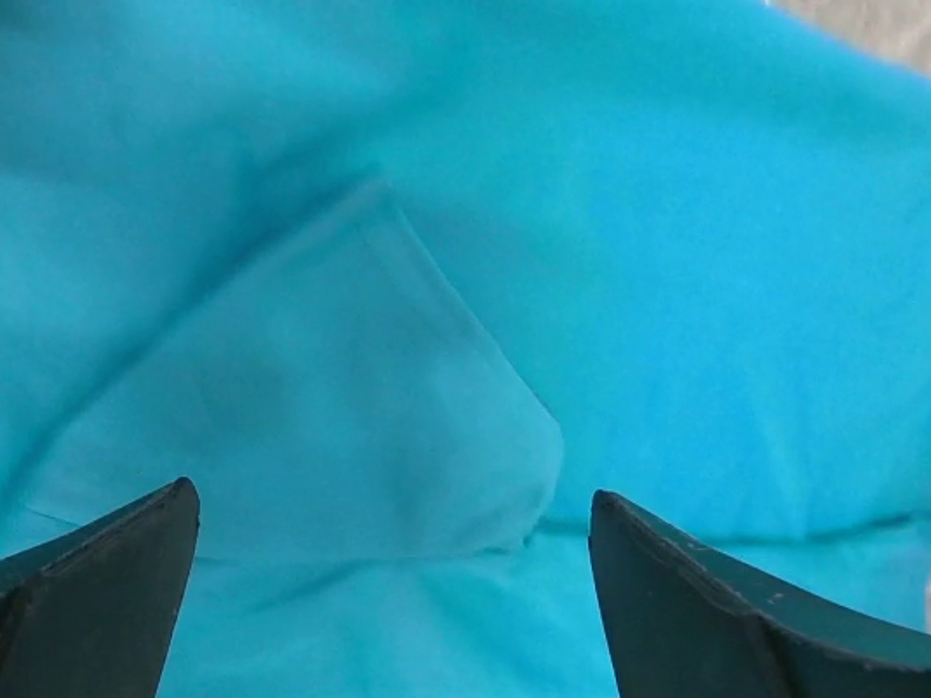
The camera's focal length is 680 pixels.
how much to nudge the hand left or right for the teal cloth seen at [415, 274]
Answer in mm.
right by 3 millimeters
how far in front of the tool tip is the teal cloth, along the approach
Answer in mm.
107 millimeters
